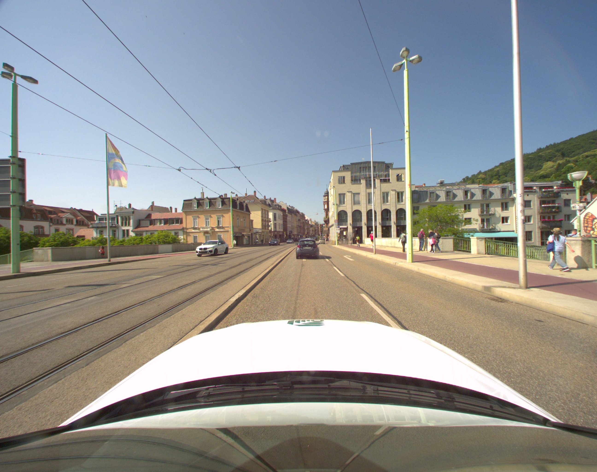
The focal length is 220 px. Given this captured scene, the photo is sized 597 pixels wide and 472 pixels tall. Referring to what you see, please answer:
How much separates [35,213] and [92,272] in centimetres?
8000

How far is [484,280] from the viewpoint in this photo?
6584 millimetres

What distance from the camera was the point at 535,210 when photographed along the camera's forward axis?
1594 inches

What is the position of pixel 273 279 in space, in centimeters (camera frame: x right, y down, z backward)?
(-109, 168, -843)

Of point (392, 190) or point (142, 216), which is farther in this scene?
point (142, 216)

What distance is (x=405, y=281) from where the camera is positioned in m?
7.80

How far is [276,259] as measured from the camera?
15645 millimetres

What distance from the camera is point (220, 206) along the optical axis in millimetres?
47459

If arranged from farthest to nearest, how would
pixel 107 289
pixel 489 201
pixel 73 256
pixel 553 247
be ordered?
1. pixel 489 201
2. pixel 73 256
3. pixel 553 247
4. pixel 107 289

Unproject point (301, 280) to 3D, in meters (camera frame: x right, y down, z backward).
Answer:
(-0.05, 1.64, -8.18)

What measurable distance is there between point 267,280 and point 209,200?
44.8 meters

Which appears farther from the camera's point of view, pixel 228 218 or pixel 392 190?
pixel 228 218

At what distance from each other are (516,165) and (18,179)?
70.8 feet

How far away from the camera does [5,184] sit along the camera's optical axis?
12289 millimetres

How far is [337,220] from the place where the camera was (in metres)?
40.9

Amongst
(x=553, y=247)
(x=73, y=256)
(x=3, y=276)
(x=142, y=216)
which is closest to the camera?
(x=553, y=247)

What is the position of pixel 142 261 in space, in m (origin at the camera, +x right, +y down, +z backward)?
(-13.59, 2.28, -18.96)

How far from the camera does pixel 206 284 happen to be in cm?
733

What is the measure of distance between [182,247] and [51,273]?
20.7 meters

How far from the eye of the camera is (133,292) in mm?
6401

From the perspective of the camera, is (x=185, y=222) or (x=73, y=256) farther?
(x=185, y=222)

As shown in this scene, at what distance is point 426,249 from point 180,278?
58.2 feet

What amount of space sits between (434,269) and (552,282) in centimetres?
329
